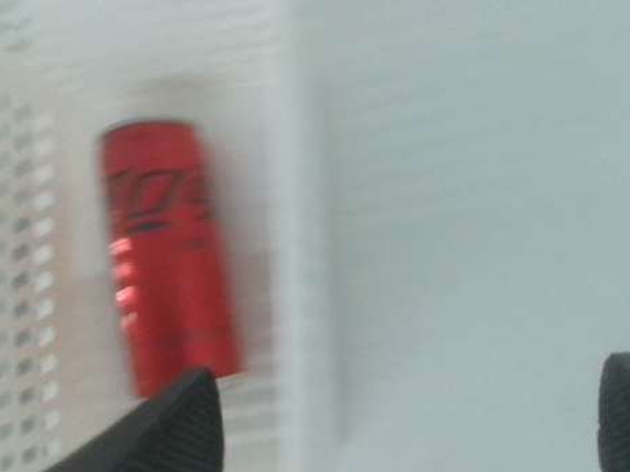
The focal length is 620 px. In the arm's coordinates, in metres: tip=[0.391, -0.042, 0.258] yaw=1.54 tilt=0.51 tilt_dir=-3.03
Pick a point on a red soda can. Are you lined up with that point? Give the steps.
Red soda can: pixel (166, 260)
Where the gripper would land: (438, 346)
Error right in the picture ≈ -0.133 m
Error up in the picture ≈ 0.051 m
Picture right, in the arm's axes = (cos(yaw), sin(yaw)) = (cos(1.54), sin(1.54)) = (0.031, 1.000)
Picture up, in the arm's axes = (-sin(yaw), cos(yaw)) = (-1.000, 0.031)
Move = error right × picture right + error up × picture up = -0.133 × (0.031, 1.000) + 0.051 × (-1.000, 0.031) = (-0.055, -0.131) m
Goal = tip + move = (0.391, -0.042) + (-0.055, -0.131) = (0.336, -0.173) m
Length of the move = √((-0.055)² + (-0.131)²) = 0.142 m
Lined up (within 0.02 m)? 0.142 ≥ 0.02, so no
